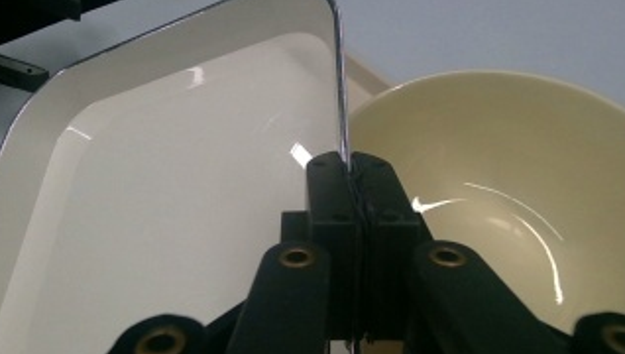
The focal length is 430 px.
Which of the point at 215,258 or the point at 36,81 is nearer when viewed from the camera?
the point at 215,258

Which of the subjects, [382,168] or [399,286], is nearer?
[399,286]

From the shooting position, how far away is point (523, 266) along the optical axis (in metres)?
0.190

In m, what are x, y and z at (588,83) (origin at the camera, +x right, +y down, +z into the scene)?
(0.171, -0.058, 0.264)

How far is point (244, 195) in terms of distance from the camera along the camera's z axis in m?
0.176

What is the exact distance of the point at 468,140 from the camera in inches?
7.93

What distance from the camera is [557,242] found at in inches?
7.60

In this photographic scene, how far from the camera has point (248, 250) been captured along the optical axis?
0.539 ft

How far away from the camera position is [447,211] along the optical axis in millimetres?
213

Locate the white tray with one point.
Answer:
(158,221)

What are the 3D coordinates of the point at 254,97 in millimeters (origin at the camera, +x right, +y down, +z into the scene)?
(-27, -38, 200)

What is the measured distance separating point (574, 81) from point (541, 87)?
4.73 inches

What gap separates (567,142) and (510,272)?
0.198 feet

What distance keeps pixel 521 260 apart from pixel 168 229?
0.511 feet

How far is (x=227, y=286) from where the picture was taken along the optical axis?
0.160 m

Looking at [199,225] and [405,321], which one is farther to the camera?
[199,225]

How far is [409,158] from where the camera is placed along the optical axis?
0.669 ft

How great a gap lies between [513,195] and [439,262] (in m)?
0.158
